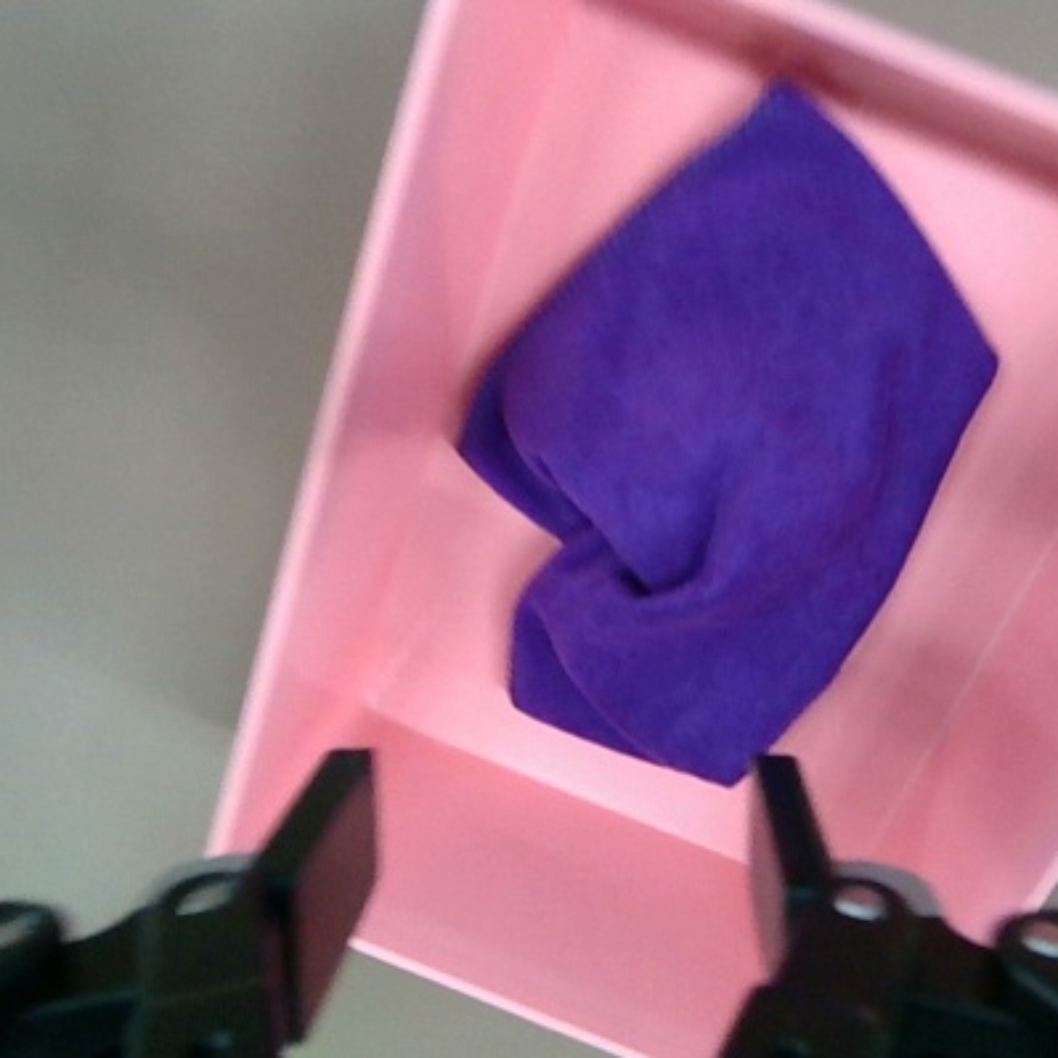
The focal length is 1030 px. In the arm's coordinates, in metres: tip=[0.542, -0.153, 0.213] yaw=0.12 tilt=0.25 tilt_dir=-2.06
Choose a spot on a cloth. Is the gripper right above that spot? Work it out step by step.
Cloth: pixel (727, 412)
Spot straight below the gripper: (681, 431)
Gap right in the image ≈ 0.015 m
Gap up in the image ≈ 0.006 m
Image right, in the arm's axes = (cos(yaw), sin(yaw)) = (cos(0.12), sin(0.12)) = (0.993, 0.120)
Image up, in the arm's axes = (-sin(yaw), cos(yaw)) = (-0.120, 0.993)
Move = gap right × image right + gap up × image up = 0.015 × (0.993, 0.120) + 0.006 × (-0.120, 0.993) = (0.014, 0.008) m
Goal = tip + move = (0.542, -0.153) + (0.014, 0.008) = (0.556, -0.145) m
Length of the move = √(0.014² + 0.008²) = 0.016 m
Lined up (within 0.02 m)? 0.016 < 0.02, so yes
